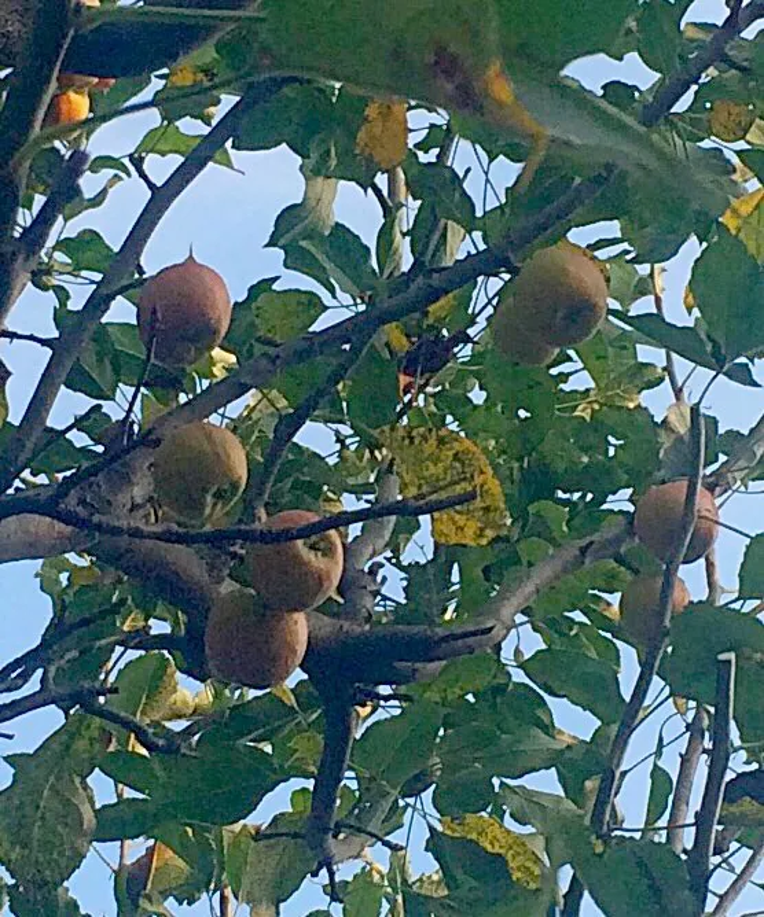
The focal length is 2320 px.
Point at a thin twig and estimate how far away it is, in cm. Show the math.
Position in the image: (712, 780)
Opposite edges: (695, 912), (731, 654)
Size in the image = √((731 − 695)² + (912 − 654)²) = 260 px
Actual size ≈ 17.0 cm
Depth = focal length × actual size / size in the image = 2320 × 17.0 / 260 = 151.7 cm
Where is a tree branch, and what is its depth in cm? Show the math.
Position in the image: (646, 665)
Opposite edges: (572, 916), (695, 405)
Size in the image = √((695 − 572)² + (916 − 405)²) = 526 px
Actual size ≈ 35.1 cm
Depth = focal length × actual size / size in the image = 2320 × 35.1 / 526 = 154.8 cm
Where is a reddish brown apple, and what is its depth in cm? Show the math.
Position in the image: (253, 640)
Opposite edges: (206, 626), (302, 656)
Size in the image = √((302 − 206)² + (656 − 626)²) = 101 px
Actual size ≈ 6.9 cm
Depth = focal length × actual size / size in the image = 2320 × 6.9 / 101 = 158.5 cm
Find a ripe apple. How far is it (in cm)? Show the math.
Position in the image: (183, 312)
Opposite edges: (165, 363), (201, 264)
Size in the image = √((201 − 165)² + (363 − 264)²) = 105 px
Actual size ≈ 7.8 cm
Depth = focal length × actual size / size in the image = 2320 × 7.8 / 105 = 172.3 cm
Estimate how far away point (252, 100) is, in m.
1.690
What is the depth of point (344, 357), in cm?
156.7
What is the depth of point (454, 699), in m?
1.786
